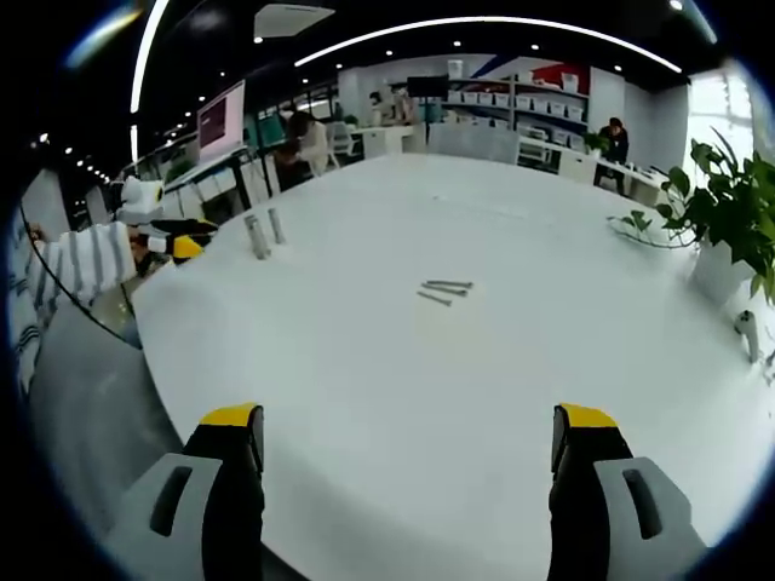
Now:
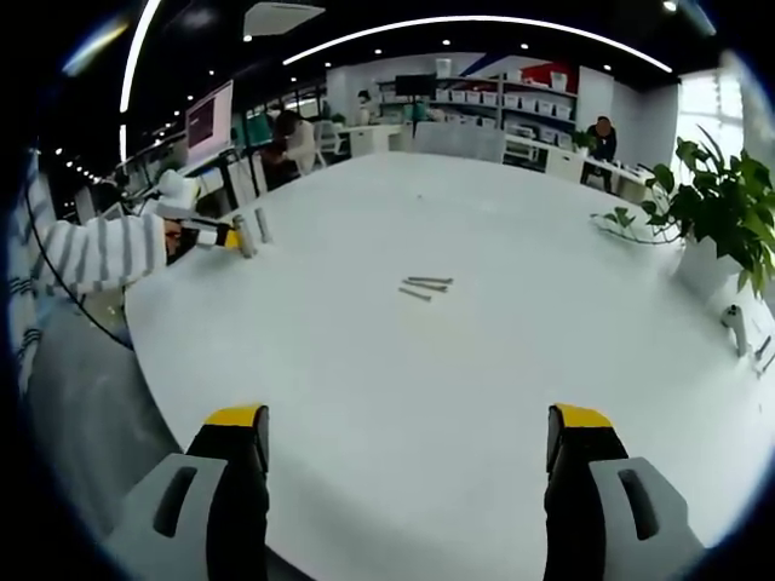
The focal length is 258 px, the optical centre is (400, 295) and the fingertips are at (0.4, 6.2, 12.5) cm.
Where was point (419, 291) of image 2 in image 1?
[438, 295]
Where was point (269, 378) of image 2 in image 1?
[279, 379]
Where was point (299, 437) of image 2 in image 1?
[304, 437]
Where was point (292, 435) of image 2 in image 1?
[298, 435]
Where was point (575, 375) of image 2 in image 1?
[586, 378]
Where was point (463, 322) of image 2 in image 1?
[482, 328]
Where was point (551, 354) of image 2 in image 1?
[565, 357]
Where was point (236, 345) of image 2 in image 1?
[247, 346]
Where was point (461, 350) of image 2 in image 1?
[480, 356]
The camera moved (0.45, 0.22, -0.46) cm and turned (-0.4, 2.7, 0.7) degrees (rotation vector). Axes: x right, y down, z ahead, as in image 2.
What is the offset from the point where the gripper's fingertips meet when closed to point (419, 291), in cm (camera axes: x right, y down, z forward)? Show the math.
Match in image 1: (438, 295)
Lens distortion: small
Without the rotation = (438, 295) rotated by (0.4, -2.7, -0.7) degrees = (426, 293)
Parallax in x = 426 - 419 = 7 px, too small to triangulate
Depth by eye ~ 28.8 cm
Right of the camera = (x - centre x) * depth / focal length = (419 - 400) * 28.8 / 258 = 2.1 cm
Down from the camera = (y - centre y) * depth / focal length = (291 - 295) * 28.8 / 258 = -0.4 cm
Offset = (right, down, depth) - fingertips = (2.1, -0.4, 28.8) - (0.4, 6.2, 12.5) = (1.7, -6.6, 16.3) cm
If I closed now, would that point be between the fingertips? no
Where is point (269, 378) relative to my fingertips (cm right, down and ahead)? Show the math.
Match in image 1: (279, 379)
Lens distortion: too large to triangulate
Depth by eye ~ 20.3 cm
Right of the camera ~ -11.8 cm
Down from the camera ~ 7.5 cm
Offset = (right, down, depth) - fingertips = (-11.8, 7.5, 20.3) - (0.4, 6.2, 12.5) = (-12.2, 1.3, 7.8) cm
If I closed now, would that point be between the fingertips? no
